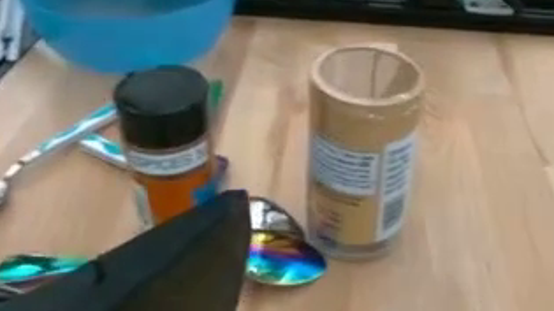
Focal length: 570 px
- Report the depth value at the spot at (424,164).
Options: 8.5 cm | 39.1 cm | 84.1 cm | 18.2 cm
- 39.1 cm
- So which is further, the spot at (442,116) or the spot at (278,292)?
Options: the spot at (442,116) | the spot at (278,292)
- the spot at (442,116)
- Which has the larger depth value, the spot at (51,174) or the spot at (403,297)?
Options: the spot at (403,297) | the spot at (51,174)
- the spot at (51,174)
